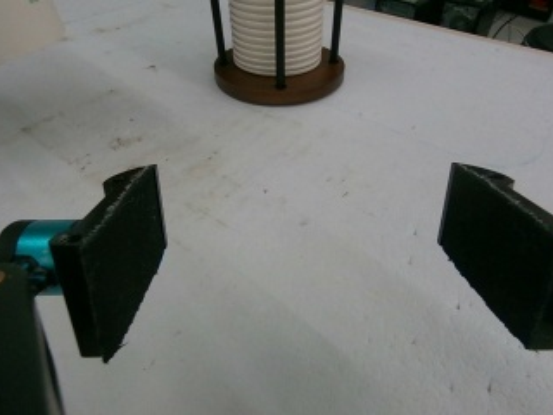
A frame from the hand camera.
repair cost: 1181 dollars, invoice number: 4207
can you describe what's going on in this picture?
two black gripper jaws are open in the foreground, with a shiny teal part by the left one. past them, a round brown base with black rods holds a ribbed white stack or cylinder, and its top is cut off by the photo. the pale surface has some brownish marks and small dark specks, and there are some dark, blurry things in the top right corner.
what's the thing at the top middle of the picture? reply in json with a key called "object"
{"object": "round brown holder with black rods around a ribbed white stack or cylinder"}
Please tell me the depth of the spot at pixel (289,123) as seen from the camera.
About 25.9 cm.
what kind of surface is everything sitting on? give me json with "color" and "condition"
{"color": "white or pale grey", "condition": "marked with brownish smudges and small dark specks"}
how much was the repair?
the repair cost 1181 dollars.
